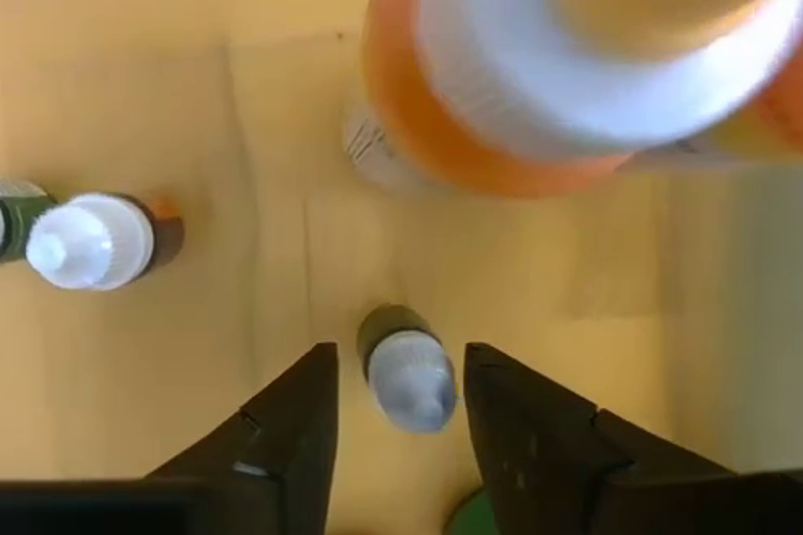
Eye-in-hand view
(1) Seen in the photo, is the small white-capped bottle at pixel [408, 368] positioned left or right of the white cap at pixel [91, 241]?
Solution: right
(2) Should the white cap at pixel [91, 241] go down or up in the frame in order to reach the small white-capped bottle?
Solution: down
